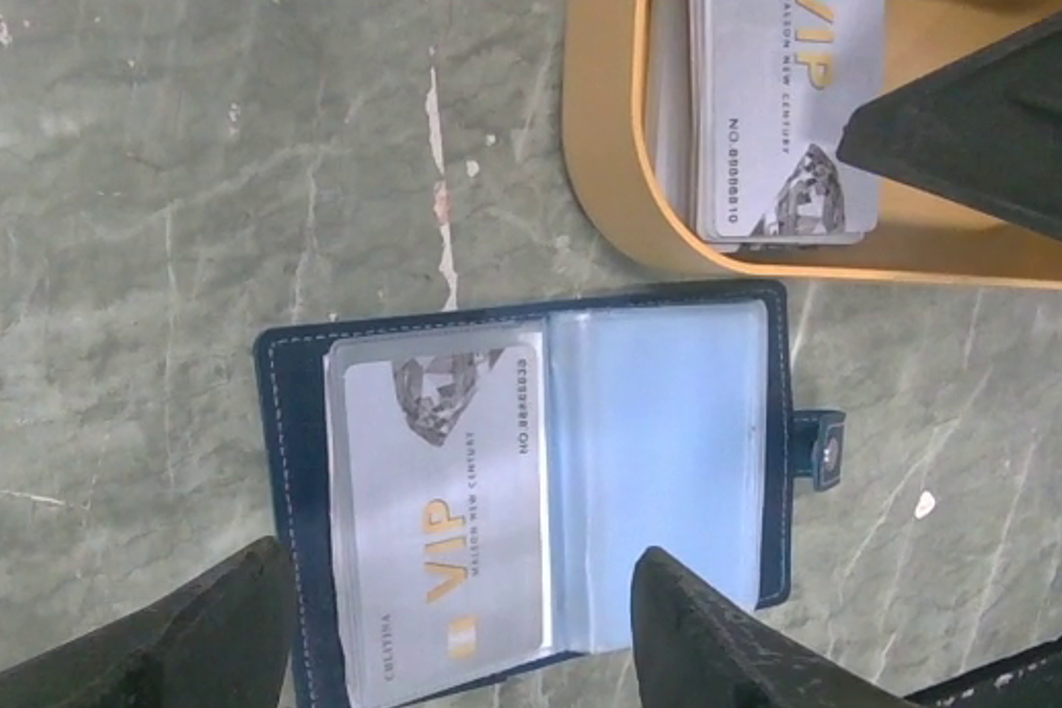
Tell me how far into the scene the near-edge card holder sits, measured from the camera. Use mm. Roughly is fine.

Approximately 251mm.

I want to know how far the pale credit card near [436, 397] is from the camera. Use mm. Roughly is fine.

I'd estimate 218mm.

